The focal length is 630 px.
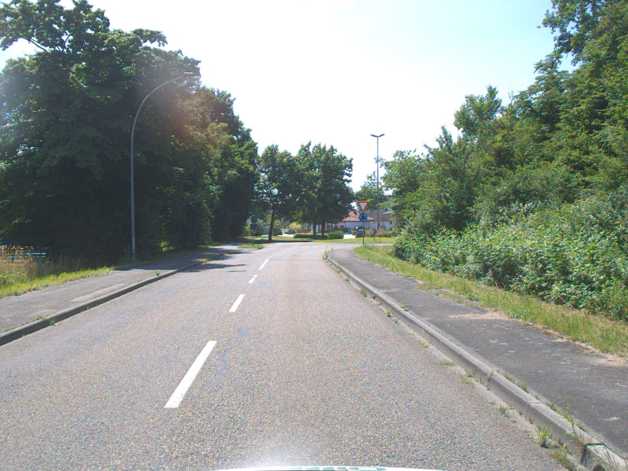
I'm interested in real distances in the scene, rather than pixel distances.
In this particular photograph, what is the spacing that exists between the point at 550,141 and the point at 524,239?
59.5ft

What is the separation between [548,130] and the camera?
3962 centimetres

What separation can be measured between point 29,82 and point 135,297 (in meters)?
17.3

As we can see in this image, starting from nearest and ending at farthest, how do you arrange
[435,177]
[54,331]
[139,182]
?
[54,331], [139,182], [435,177]

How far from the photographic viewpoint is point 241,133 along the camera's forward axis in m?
79.1

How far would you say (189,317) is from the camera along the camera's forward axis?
10869 millimetres

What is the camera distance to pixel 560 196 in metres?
24.3

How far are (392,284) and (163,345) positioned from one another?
821 cm

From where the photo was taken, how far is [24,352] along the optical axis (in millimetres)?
8185

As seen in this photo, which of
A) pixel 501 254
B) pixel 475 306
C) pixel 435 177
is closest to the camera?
pixel 475 306

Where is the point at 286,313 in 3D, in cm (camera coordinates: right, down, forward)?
(-49, 134, 1141)

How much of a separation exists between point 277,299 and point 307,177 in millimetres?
61199

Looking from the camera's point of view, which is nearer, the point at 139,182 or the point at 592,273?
the point at 592,273

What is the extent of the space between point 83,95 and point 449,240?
1755cm

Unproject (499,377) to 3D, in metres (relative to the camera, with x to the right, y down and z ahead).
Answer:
(1.80, 1.32, 6.21)

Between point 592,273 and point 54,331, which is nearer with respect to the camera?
point 54,331

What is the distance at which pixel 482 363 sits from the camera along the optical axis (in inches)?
268

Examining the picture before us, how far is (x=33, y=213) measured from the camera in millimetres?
30332

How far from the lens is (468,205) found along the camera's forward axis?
1242 inches

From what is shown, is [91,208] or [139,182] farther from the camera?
[139,182]

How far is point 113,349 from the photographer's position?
318 inches

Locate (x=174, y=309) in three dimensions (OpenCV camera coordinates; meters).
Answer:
(-2.68, 1.36, 12.11)

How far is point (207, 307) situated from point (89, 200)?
19.5m
